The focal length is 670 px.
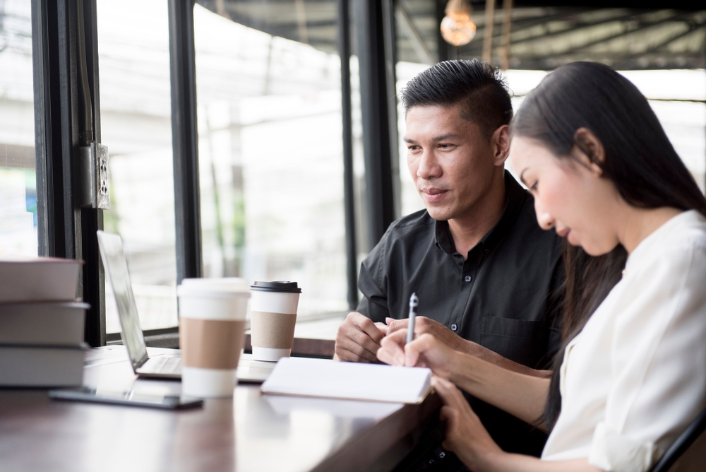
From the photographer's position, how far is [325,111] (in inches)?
142

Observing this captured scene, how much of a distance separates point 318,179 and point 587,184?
2603 millimetres

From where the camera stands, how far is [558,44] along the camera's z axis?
5.85 m

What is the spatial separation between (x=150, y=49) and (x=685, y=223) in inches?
69.3

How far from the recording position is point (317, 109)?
3.53m

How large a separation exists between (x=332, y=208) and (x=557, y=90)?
2629 millimetres

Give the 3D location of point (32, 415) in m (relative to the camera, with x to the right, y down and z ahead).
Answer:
(-0.40, 0.22, 0.83)

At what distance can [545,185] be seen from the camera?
3.47 feet

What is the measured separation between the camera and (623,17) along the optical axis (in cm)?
572

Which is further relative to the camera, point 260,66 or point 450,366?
point 260,66

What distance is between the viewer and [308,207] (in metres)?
3.48

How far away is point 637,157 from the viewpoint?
0.99 metres

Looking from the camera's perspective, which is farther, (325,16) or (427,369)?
(325,16)

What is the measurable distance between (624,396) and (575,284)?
0.54 m

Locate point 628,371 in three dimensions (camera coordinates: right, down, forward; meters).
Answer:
(0.35, 0.17, 0.85)

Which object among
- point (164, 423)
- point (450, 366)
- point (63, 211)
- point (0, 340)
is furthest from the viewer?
point (63, 211)

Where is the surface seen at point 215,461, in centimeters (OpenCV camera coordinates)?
(-14, 22, 66)

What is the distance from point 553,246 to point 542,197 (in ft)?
2.30

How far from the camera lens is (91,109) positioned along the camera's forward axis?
1.71 metres

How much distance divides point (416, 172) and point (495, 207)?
0.24m

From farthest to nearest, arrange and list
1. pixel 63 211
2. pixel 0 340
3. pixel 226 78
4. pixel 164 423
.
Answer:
pixel 226 78, pixel 63 211, pixel 0 340, pixel 164 423

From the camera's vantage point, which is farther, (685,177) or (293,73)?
(293,73)

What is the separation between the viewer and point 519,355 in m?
1.64
